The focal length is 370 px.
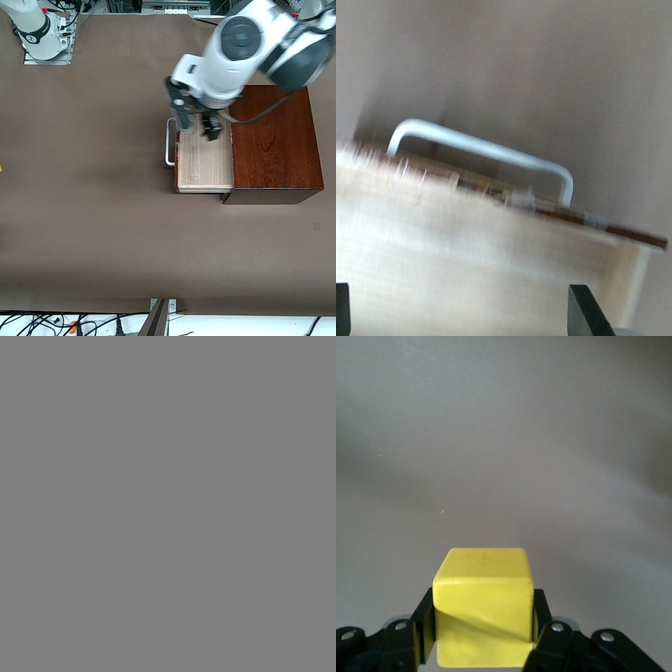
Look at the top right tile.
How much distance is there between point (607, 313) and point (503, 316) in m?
0.099

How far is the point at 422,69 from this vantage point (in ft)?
1.465

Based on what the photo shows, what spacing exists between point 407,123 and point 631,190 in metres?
0.306

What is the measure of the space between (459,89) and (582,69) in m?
0.163

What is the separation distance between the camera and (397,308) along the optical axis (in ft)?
1.112

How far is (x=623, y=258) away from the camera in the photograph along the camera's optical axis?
1.213ft

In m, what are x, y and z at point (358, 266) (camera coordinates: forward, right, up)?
(0.332, -0.132, -0.089)

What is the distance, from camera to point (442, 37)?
0.448m

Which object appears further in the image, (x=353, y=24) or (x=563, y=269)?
(x=353, y=24)

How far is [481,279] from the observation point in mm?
354

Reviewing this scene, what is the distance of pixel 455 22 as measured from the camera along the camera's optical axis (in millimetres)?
450

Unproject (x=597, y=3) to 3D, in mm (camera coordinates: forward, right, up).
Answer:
(483, 122, 215)

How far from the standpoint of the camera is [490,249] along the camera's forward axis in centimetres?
35.5

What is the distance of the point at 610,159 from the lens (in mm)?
501

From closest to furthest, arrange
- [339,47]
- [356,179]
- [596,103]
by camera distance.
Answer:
[356,179], [339,47], [596,103]

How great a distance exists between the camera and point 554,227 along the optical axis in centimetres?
36.9

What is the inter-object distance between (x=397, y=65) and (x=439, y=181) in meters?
0.218

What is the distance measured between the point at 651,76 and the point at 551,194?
20.8 cm

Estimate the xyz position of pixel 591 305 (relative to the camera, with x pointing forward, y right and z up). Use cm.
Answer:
(13.4, 3.1, -4.8)

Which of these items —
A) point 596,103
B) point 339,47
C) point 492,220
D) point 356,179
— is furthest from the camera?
point 596,103

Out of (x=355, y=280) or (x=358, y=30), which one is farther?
(x=358, y=30)

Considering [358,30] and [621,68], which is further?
[621,68]

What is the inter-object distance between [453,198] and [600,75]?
0.270 meters
